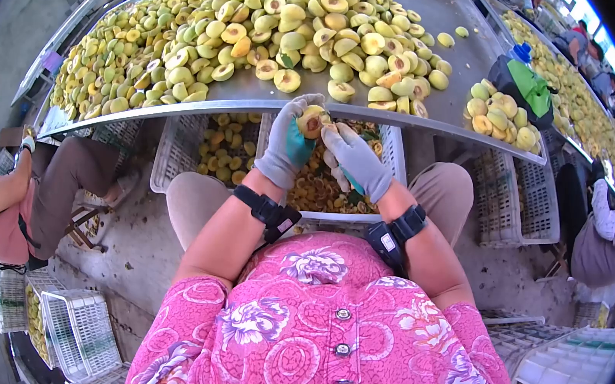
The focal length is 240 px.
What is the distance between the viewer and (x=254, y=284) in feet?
0.82

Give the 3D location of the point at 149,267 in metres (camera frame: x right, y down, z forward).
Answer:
(-0.716, 0.333, 0.855)

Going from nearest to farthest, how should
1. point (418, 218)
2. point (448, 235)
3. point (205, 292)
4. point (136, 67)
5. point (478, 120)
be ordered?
point (205, 292) < point (418, 218) < point (448, 235) < point (478, 120) < point (136, 67)

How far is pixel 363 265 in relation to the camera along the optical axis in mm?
308

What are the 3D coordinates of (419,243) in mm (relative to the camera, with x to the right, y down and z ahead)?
(164, 73, 313)

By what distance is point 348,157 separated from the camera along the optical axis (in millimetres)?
341

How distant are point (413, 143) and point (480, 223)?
1.594 ft

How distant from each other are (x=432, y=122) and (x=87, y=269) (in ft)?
5.38

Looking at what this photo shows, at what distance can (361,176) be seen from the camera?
1.109 ft

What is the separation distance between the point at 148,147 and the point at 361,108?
3.550ft

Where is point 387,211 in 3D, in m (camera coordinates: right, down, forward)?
(0.120, 0.027, 0.340)

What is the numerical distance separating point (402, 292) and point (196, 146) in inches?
36.97

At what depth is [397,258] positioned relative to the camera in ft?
1.06

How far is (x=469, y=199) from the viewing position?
1.339 ft

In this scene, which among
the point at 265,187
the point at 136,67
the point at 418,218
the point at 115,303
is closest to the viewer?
the point at 418,218

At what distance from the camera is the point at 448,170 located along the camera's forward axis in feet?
1.43

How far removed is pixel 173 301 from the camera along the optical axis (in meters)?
0.22

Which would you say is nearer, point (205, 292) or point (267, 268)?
point (205, 292)

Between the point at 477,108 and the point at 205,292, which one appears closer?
the point at 205,292

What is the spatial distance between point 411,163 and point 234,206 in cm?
81.4

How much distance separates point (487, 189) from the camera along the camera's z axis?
2.739 feet

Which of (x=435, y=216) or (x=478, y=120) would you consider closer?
(x=435, y=216)

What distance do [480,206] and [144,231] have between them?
1.58 m
